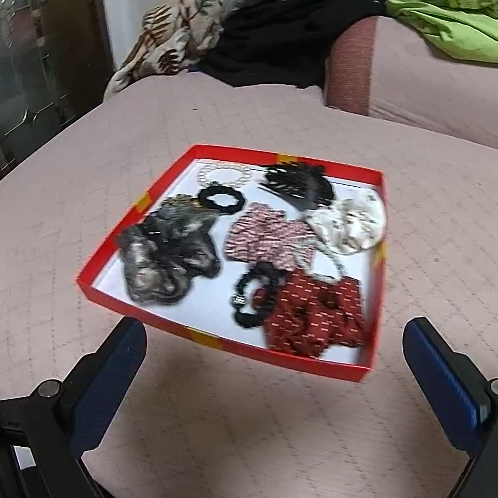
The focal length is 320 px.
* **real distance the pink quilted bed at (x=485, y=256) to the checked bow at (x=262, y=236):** 266 mm
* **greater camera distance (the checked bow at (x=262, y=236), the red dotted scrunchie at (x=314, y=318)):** the checked bow
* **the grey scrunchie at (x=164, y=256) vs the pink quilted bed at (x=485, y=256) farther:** the pink quilted bed
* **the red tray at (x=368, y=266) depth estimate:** 307 mm
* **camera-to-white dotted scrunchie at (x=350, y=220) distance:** 295 mm
